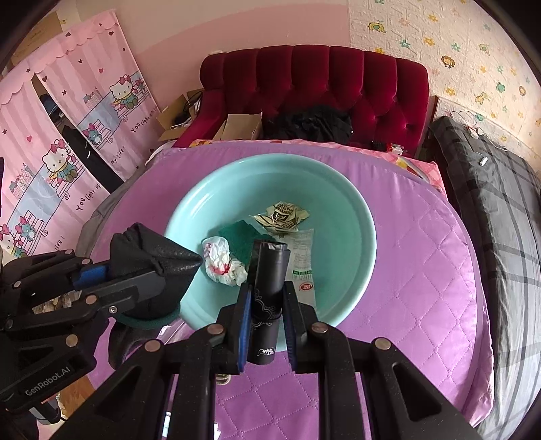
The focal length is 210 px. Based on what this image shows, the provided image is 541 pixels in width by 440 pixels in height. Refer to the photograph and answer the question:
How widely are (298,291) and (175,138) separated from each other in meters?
1.147

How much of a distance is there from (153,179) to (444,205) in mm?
667

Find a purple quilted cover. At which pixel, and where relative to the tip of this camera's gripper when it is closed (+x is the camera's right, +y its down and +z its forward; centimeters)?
(423, 264), offset (24.7, 1.1, 13.1)

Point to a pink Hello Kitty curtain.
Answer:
(55,159)

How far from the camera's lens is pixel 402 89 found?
0.659m

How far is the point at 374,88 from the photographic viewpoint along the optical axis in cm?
71.9

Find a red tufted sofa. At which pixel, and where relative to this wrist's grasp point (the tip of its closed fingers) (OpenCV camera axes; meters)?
[311, 85], offset (0.218, -0.772, 0.683)

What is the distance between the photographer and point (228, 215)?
0.343m

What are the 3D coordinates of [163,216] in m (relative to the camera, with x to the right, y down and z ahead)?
(-0.220, -0.039, 0.403)

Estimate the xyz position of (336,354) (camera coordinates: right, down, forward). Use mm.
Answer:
(25, 42, 62)

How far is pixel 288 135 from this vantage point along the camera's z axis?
2.745 feet

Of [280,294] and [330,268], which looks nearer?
[280,294]

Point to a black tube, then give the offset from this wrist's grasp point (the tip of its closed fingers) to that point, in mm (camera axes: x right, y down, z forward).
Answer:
[269,288], offset (0, -8, -20)

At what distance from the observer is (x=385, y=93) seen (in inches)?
27.93

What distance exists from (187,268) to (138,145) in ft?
5.032

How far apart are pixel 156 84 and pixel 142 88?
11.7 cm

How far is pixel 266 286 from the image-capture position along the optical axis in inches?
4.30

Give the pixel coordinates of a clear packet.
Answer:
(303, 261)

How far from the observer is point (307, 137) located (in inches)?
32.67

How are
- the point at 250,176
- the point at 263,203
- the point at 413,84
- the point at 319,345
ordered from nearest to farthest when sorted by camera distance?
the point at 319,345 → the point at 250,176 → the point at 263,203 → the point at 413,84

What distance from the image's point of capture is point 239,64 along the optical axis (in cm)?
81.8

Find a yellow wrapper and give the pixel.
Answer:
(282, 217)

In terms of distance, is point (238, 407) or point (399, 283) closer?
point (238, 407)
